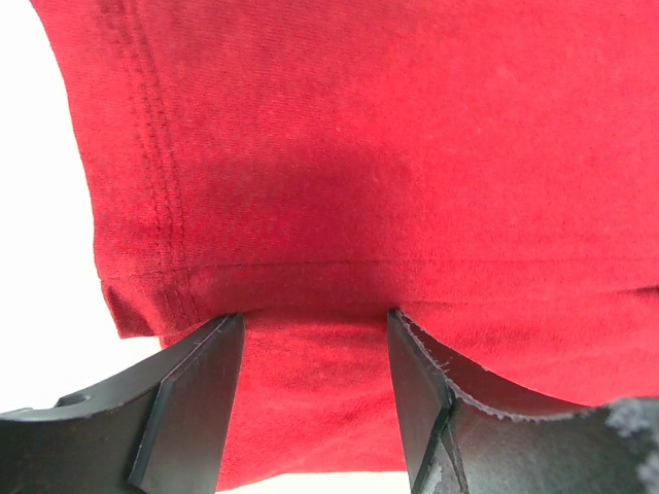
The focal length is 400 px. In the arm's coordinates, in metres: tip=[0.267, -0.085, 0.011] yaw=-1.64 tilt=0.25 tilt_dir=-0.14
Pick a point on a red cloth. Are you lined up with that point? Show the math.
Red cloth: at (307, 167)
Spot straight below the gripper: (314, 316)
Offset right in the image ≈ -0.001 m
Offset up in the image ≈ 0.058 m
Image right, in the arm's axes = (cos(yaw), sin(yaw)) = (cos(-1.64), sin(-1.64)) = (-0.069, -0.998)
Image up, in the arm's axes = (-sin(yaw), cos(yaw)) = (0.998, -0.069)
Move = offset right * image right + offset up * image up = -0.001 * (-0.069, -0.998) + 0.058 * (0.998, -0.069) = (0.058, -0.003) m
Target = tip + move = (0.267, -0.085) + (0.058, -0.003) = (0.325, -0.088) m
Distance to move = sqrt(0.058^2 + (-0.003)^2) = 0.058 m
Lined up (within 0.02 m)? 0.058 >= 0.02, so no
